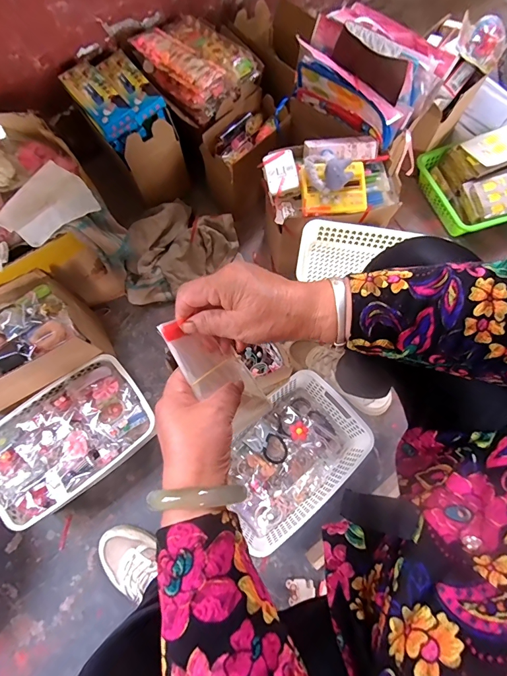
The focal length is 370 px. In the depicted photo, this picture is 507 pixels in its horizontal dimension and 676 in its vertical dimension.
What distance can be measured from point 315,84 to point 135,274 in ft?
1.744

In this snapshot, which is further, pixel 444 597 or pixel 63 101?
pixel 63 101

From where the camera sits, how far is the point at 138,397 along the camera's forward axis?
0.700 meters

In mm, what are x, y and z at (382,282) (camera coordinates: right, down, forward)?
(102, -44, 292)

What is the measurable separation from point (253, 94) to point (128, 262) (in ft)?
1.555

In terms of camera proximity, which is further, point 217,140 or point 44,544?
point 217,140

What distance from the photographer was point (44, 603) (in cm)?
67.3

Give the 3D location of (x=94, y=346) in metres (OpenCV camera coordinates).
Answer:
(-0.301, 0.017, 0.703)

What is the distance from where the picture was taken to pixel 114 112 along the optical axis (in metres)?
0.726

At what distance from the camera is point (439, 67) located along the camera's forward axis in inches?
28.08

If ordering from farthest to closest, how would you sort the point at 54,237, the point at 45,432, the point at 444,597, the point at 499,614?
the point at 45,432 > the point at 54,237 > the point at 444,597 > the point at 499,614

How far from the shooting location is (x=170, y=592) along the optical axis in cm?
24.0

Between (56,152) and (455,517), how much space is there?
84.5 cm

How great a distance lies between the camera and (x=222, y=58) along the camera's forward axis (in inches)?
31.44

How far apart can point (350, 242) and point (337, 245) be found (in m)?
0.023

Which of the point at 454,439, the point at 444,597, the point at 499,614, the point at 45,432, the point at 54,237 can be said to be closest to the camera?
the point at 499,614

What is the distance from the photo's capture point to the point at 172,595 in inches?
9.42

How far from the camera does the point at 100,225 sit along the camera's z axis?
69.4 centimetres

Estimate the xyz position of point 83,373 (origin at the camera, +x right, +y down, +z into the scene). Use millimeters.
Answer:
(-334, 71, 728)

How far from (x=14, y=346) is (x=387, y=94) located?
2.545 feet

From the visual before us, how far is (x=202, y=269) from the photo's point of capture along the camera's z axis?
86.7cm

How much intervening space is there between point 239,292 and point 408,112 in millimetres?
634

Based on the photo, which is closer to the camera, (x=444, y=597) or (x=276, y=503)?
(x=444, y=597)
